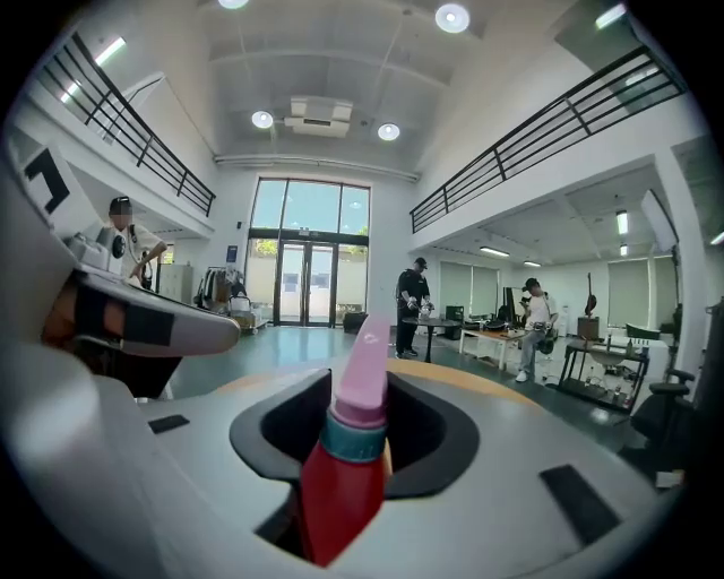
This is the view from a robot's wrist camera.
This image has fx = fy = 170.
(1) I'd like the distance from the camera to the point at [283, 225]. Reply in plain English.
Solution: 3.89 metres, roughly.
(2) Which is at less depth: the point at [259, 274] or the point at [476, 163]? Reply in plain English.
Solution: Closer: the point at [476, 163]
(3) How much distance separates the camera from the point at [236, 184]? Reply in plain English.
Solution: That's 3.41 metres.
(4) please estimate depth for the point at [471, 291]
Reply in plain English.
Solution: Looks like 5.00 metres.
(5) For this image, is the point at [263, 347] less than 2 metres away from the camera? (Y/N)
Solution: N
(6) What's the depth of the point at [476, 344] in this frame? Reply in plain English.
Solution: Maybe 3.33 metres.
